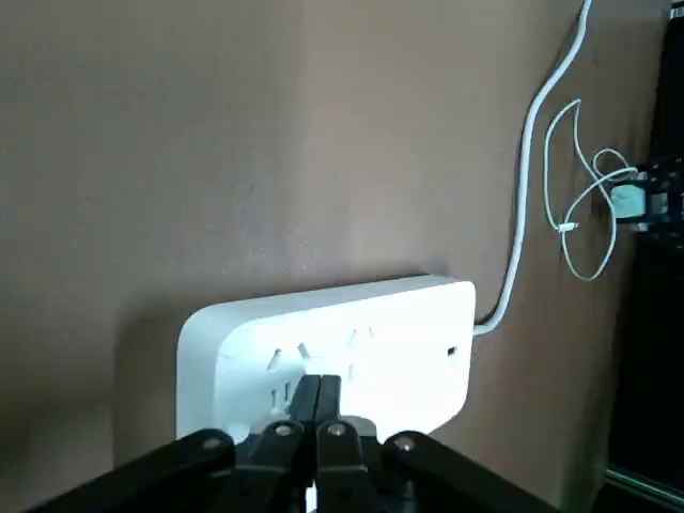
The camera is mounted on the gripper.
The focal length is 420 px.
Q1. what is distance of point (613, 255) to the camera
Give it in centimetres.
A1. 78.0 centimetres

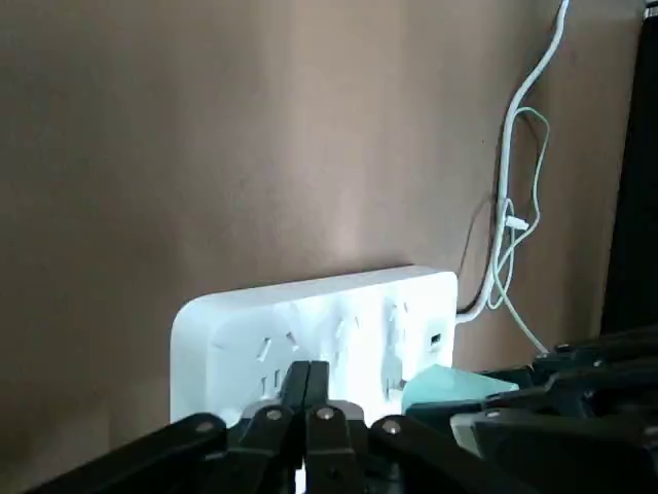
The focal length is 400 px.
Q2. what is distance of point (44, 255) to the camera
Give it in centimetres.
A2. 11.5 centimetres

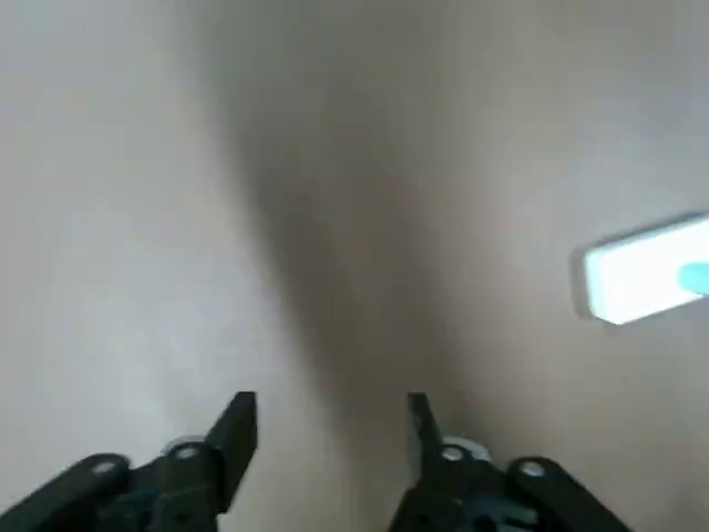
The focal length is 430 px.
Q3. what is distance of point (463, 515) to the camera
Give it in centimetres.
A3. 7.6 centimetres

